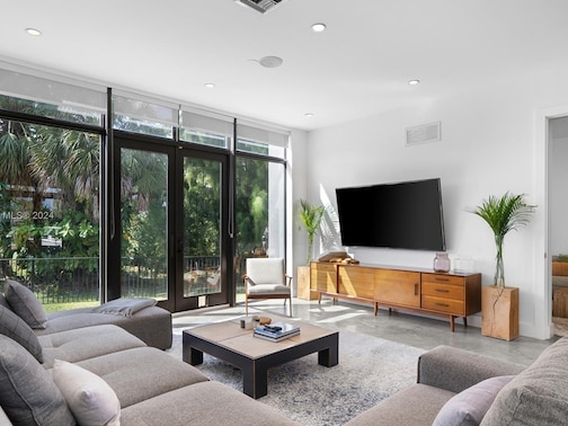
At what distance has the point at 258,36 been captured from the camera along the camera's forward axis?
3440 mm

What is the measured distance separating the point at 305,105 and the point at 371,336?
3.11m

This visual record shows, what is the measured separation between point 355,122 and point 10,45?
14.9ft

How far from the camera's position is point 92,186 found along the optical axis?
4.53 meters

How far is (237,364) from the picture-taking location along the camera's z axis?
2.82 m

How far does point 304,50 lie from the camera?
3.73m

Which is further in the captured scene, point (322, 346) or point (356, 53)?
point (356, 53)

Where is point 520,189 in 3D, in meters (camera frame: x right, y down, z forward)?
(2.66, -0.26, 4.55)

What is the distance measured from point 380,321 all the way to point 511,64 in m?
3.26

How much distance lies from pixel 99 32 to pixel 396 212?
4.09 metres

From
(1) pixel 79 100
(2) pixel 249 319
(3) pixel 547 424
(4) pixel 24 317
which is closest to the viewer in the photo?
(3) pixel 547 424

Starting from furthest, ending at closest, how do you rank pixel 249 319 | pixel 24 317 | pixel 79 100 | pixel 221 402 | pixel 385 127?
pixel 385 127 > pixel 79 100 > pixel 249 319 > pixel 24 317 > pixel 221 402

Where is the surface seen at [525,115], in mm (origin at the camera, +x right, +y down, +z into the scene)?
(2697, -1088, 4514)

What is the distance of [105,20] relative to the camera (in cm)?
312

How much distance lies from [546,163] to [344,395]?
11.1 ft

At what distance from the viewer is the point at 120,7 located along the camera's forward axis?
2933mm

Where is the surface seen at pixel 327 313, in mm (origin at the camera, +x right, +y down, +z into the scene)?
(595, 1397, 5461)

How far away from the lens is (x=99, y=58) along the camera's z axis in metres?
3.83

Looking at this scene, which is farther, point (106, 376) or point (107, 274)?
point (107, 274)

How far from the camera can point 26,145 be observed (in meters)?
4.04

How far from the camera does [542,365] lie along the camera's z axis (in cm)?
124

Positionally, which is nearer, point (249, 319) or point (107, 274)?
point (249, 319)

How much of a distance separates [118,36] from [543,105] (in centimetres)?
438
